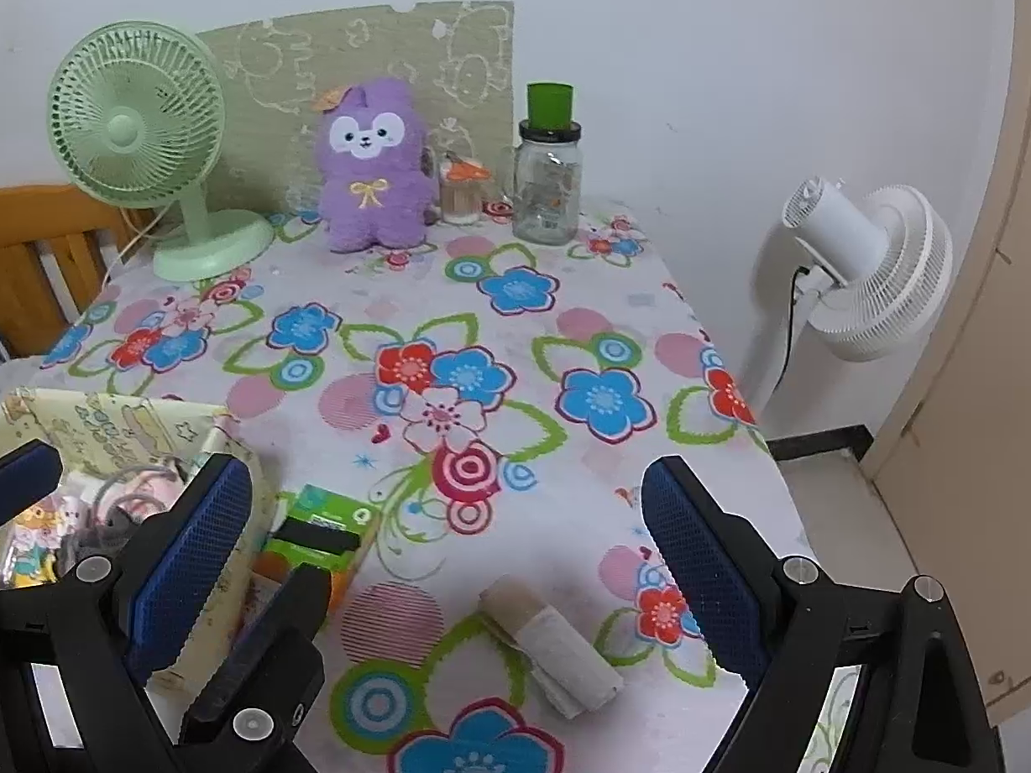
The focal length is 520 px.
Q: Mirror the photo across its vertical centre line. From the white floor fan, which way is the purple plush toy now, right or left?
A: right
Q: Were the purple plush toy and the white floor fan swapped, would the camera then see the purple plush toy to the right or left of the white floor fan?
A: right
